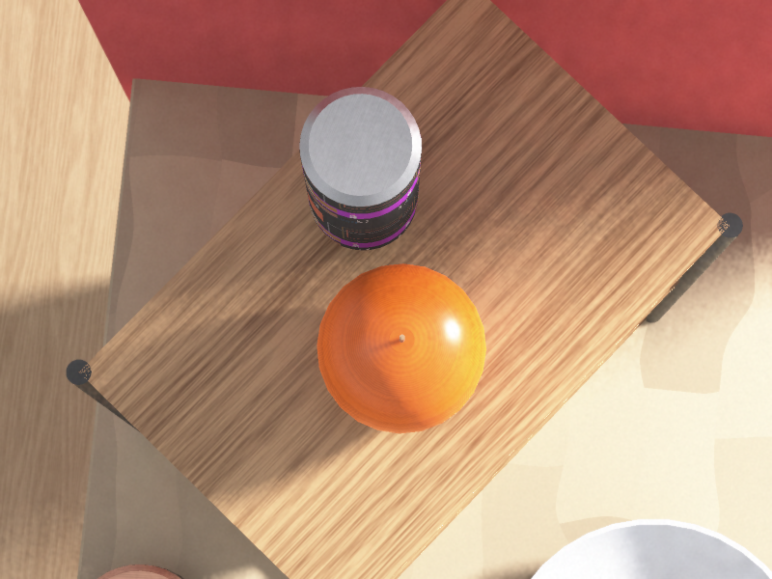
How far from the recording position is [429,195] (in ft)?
3.807

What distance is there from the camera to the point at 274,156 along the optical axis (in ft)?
4.966

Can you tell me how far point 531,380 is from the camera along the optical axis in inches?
45.21

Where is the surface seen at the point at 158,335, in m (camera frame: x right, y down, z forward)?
(-0.110, 0.022, 1.151)

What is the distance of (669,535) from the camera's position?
4.748 feet

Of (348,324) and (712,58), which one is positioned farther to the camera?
(712,58)

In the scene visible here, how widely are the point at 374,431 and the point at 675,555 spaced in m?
0.375

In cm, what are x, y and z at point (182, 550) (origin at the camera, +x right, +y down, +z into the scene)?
(-12.7, 16.3, 148.0)

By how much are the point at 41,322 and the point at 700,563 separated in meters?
1.119

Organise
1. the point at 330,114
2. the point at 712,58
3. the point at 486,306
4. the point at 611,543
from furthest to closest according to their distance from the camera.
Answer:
the point at 611,543
the point at 712,58
the point at 486,306
the point at 330,114

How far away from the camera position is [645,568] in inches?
57.69

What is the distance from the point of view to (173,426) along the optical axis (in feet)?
3.758

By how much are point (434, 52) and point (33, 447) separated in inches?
52.20

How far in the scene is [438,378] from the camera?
1081mm

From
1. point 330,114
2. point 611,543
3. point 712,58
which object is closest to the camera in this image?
point 330,114

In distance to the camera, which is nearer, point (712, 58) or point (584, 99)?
point (584, 99)

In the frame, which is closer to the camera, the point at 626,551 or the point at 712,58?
the point at 712,58

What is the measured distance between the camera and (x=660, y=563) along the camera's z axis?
1.463 meters

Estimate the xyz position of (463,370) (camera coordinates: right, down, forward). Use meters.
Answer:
(0.036, 0.037, 1.088)

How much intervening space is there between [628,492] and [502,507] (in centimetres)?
8.0

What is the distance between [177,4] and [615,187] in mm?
298

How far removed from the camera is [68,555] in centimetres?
239.5

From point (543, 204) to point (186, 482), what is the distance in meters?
0.416
